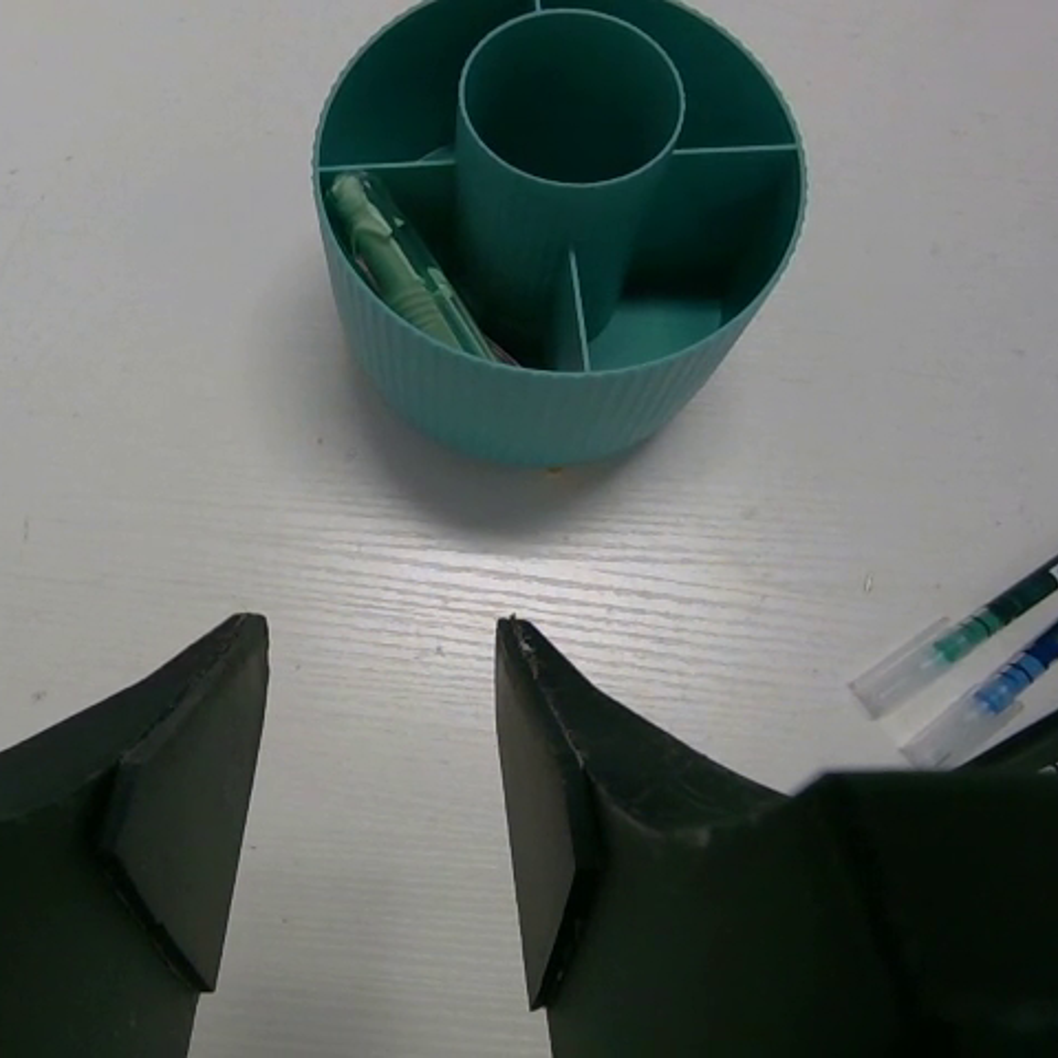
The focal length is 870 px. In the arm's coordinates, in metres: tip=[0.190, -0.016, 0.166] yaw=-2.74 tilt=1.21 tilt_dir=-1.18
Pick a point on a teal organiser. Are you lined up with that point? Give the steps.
Teal organiser: at (589, 159)
Spot straight below the gripper: (385, 732)
Offset right in the picture ~ 0.064 m
Offset up in the picture ~ 0.173 m
Picture right, in the arm's axes = (cos(yaw), sin(yaw)) = (cos(-2.74), sin(-2.74)) = (-0.920, -0.391)
Picture up, in the arm's axes = (-sin(yaw), cos(yaw)) = (0.391, -0.920)
Move = offset right * picture right + offset up * picture up = 0.064 * (-0.920, -0.391) + 0.173 * (0.391, -0.920) = (0.009, -0.184) m
New position = tip + move = (0.190, -0.016) + (0.009, -0.184) = (0.199, -0.200) m
Distance to move = sqrt(0.009**2 + (-0.184)**2) = 0.184 m
Lined up (within 0.02 m)? 0.184 >= 0.02, so no
